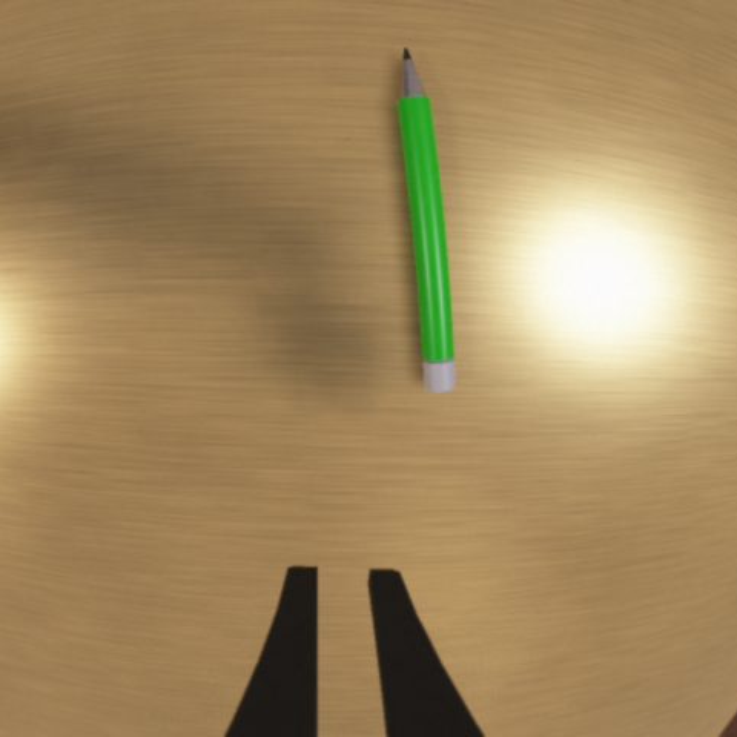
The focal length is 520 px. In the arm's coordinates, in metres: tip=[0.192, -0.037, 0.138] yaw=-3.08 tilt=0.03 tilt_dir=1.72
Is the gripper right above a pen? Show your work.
Pen: at (427, 229)
Going straight down, the gripper lands at: (334, 461)
Gap right in the image ≈ 0.020 m
Gap up in the image ≈ 0.074 m
Image right, in the arm's axes = (cos(yaw), sin(yaw)) = (cos(-3.08), sin(-3.08)) = (-0.998, -0.062)
Image up, in the arm's axes = (-sin(yaw), cos(yaw)) = (0.062, -0.998)
Move = gap right · image right + gap up · image up = 0.020 · (-0.998, -0.062) + 0.074 · (0.062, -0.998) = (-0.015, -0.075) m
Goal = tip + move = (0.192, -0.037) + (-0.015, -0.075) = (0.177, -0.112) m
Length of the move = √((-0.015)² + (-0.075)²) = 0.076 m
Lined up (within 0.02 m)? 0.076 ≥ 0.02, so no
